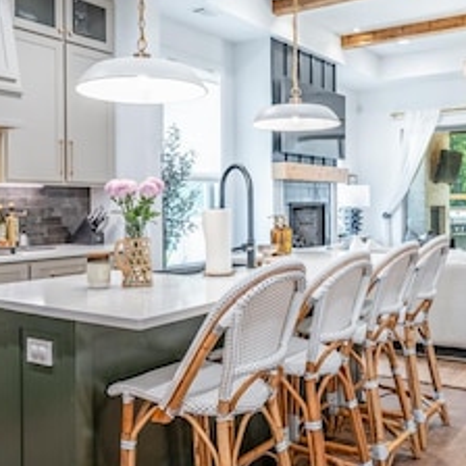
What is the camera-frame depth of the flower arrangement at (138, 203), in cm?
243.8
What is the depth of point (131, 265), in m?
2.400
